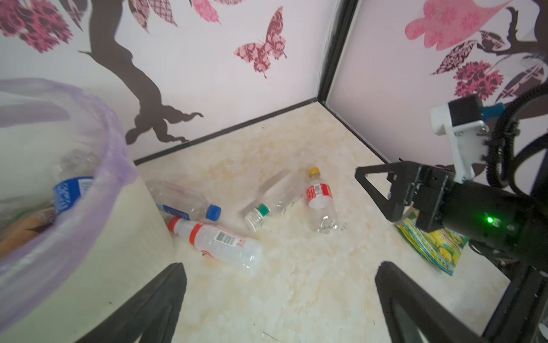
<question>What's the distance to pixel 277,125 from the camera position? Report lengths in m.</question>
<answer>Maybe 0.690 m.</answer>
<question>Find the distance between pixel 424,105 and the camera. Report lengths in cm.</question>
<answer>I'd say 54.1 cm.</answer>
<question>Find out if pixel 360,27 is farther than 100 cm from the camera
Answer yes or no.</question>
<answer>No.</answer>
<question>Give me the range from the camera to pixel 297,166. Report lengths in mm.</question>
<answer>About 597 mm.</answer>
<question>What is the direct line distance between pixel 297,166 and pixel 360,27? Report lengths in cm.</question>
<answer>About 45.3 cm, straight-line.</answer>
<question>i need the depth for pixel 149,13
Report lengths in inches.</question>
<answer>Looks like 15.5 in.</answer>
